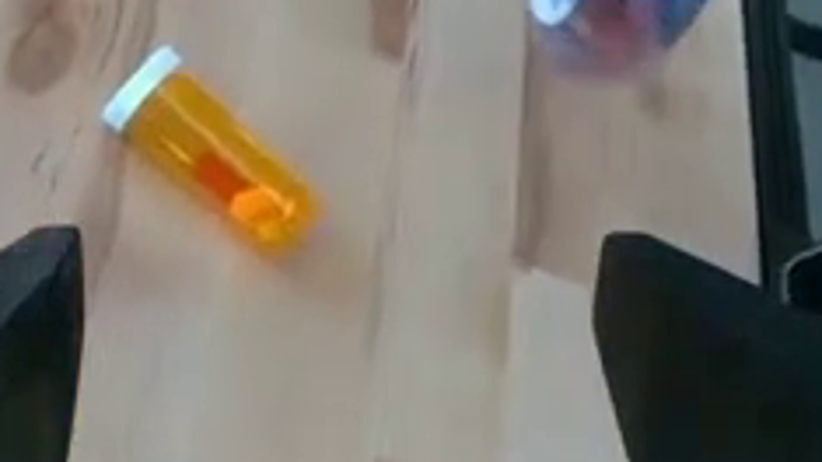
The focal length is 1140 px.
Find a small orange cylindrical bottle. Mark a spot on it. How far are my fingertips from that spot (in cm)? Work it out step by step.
Where the fingertips would meet: pixel (364, 288), depth ≈ 11.0 cm
Small orange cylindrical bottle: pixel (169, 117), depth ≈ 31.7 cm
Ahead = object depth − fingertip depth = 31.7 − 11.0 = 20.7 cm
Right of the fingertips ≈ -3.5 cm
Down from the fingertips ≈ -1.2 cm
Straight-line distance = √(ahead² + right² + down²) = √(20.7² + (-3.5)² + (-1.2)²) = 21.0 cm
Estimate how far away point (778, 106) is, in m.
0.427
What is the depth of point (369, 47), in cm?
37.4
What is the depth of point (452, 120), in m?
0.373
